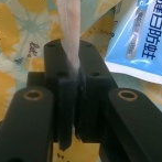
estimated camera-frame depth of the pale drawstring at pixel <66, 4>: 9.3 cm
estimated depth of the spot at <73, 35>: 9.6 cm
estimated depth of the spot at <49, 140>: 6.2 cm
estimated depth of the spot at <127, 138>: 6.8 cm
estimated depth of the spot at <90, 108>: 9.0 cm
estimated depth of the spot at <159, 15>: 17.7 cm
